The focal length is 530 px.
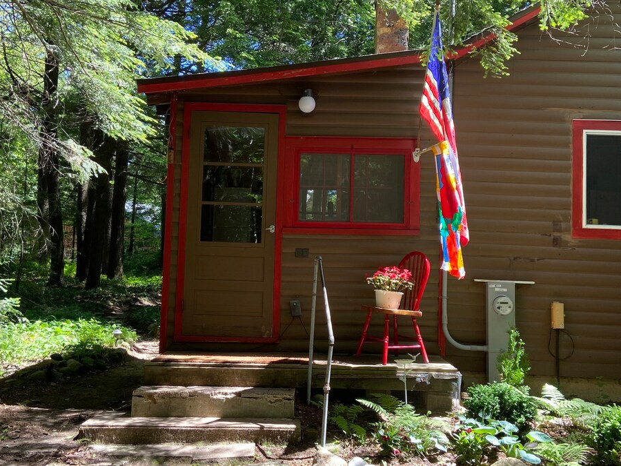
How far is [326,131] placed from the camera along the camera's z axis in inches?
205

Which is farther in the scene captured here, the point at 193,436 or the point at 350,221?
the point at 350,221

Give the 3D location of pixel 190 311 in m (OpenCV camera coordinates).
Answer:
(-1.13, 0.74, 5.04)

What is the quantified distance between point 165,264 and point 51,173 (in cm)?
790

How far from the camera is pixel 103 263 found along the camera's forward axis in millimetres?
16978

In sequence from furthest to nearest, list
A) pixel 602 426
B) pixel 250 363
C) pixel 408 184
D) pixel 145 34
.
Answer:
pixel 145 34, pixel 408 184, pixel 250 363, pixel 602 426

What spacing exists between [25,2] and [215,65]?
16.1ft

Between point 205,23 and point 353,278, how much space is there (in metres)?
9.52

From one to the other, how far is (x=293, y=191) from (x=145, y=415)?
2356 mm

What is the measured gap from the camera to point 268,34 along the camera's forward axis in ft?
41.4

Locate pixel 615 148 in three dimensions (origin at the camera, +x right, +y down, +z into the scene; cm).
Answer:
(303, -84, 530)

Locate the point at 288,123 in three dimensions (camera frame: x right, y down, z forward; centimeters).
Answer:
(-22, -107, 518)

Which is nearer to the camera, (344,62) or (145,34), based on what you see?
(344,62)

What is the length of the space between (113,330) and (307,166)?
4.92 metres

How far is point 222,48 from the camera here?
11541 millimetres

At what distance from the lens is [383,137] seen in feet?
17.0

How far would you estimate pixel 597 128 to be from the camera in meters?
5.29

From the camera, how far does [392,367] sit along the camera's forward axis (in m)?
4.36

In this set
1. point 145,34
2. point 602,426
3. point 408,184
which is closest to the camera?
point 602,426

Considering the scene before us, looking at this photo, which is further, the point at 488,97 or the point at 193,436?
the point at 488,97

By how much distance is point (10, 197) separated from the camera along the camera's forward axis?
250 inches

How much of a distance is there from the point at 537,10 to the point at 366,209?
2.53 metres

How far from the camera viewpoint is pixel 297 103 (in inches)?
204
